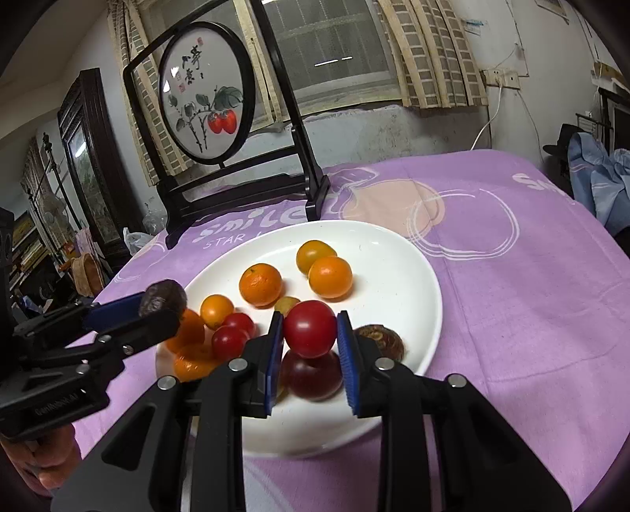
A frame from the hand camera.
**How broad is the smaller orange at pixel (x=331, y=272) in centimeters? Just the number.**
3.8

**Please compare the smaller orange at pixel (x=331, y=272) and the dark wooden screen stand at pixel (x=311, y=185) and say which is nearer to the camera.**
smaller orange

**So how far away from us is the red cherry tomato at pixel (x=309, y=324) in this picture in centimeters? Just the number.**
11.4

